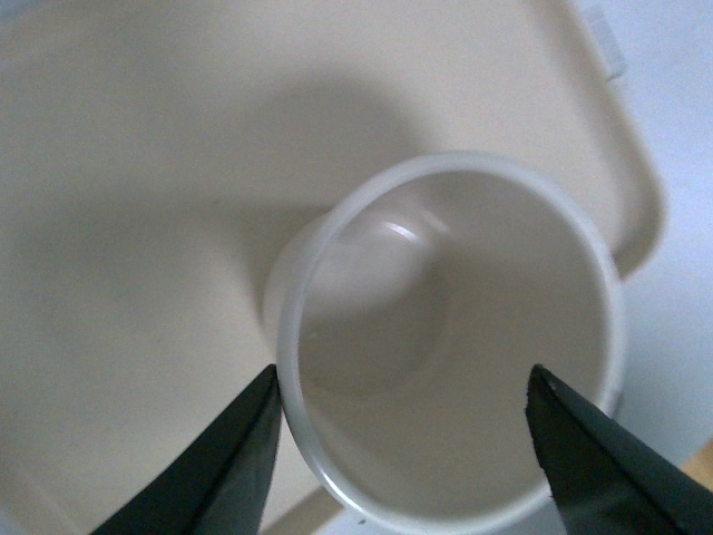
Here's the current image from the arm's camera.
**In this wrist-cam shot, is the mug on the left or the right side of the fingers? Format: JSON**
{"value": "right"}

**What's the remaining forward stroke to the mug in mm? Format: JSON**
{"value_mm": 68}

